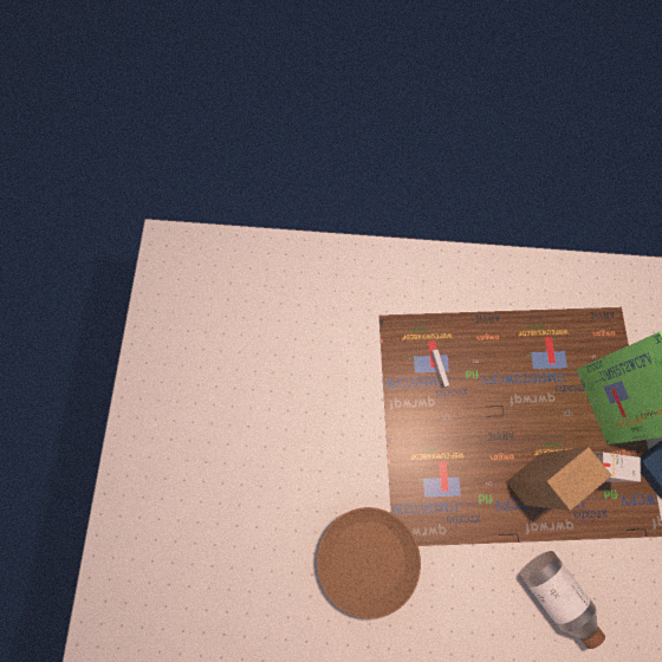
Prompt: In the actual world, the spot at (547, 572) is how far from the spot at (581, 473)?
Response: Approx. 6.5 inches.

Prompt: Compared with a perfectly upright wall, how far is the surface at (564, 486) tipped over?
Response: Approx. 90°.

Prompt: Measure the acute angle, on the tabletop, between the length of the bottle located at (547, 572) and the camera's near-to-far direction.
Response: Approx. 36°.

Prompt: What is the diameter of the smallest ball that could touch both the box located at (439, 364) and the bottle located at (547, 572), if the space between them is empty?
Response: Approx. 10.6 inches.

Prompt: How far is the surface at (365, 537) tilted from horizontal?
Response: Approx. 0°.

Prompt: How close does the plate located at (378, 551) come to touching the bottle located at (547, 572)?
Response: Approx. 5.5 inches.

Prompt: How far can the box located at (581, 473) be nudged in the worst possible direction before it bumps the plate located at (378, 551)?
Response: Approx. 6.4 inches.

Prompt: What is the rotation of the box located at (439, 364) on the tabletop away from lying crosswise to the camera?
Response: Approx. 75°.

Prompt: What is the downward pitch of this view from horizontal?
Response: Approx. 75°.

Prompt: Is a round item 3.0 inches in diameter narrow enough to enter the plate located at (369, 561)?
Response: Yep.

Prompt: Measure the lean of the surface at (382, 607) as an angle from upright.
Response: Approx. 50°.

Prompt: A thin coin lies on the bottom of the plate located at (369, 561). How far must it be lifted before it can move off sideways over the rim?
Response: Approx. 0.6 inches.

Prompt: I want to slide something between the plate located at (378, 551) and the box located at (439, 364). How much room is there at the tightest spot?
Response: Approx. 8.0 inches.

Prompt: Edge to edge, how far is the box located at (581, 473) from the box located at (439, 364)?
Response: Approx. 6.4 inches.

